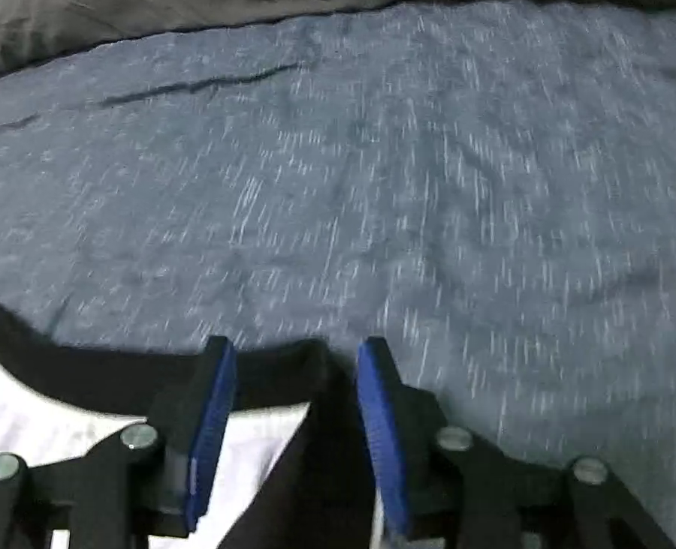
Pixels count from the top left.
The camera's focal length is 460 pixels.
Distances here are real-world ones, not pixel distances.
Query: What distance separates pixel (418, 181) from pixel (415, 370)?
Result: ~0.118m
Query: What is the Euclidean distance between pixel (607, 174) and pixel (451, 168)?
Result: 0.100m
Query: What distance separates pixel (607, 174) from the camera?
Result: Its depth is about 0.244m.
